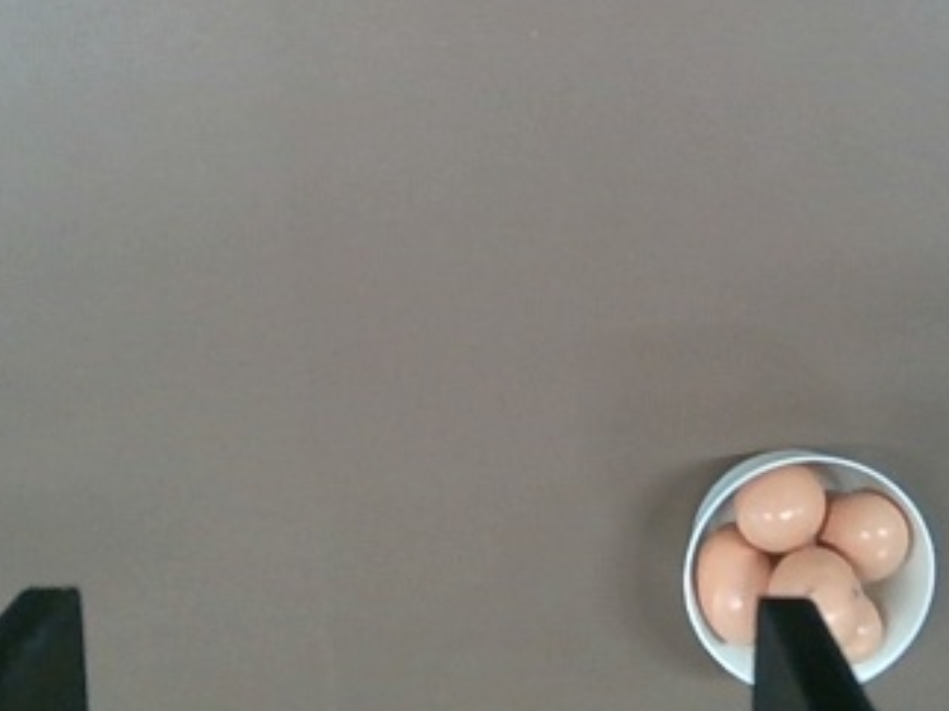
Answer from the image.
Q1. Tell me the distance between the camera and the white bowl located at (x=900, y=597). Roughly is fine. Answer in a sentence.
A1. That's 535 mm.

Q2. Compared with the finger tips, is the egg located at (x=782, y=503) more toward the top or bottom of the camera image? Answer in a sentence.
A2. The egg located at (x=782, y=503) is nearer the top of the camera image than the finger tips.

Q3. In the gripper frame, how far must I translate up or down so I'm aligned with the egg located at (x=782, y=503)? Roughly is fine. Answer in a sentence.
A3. It's 116 mm down.

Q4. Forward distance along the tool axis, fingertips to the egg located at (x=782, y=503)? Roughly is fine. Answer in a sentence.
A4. It's 343 mm.

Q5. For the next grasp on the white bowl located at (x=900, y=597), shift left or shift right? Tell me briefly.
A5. My answer: right.

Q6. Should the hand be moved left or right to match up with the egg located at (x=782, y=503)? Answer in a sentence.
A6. The answer is right.

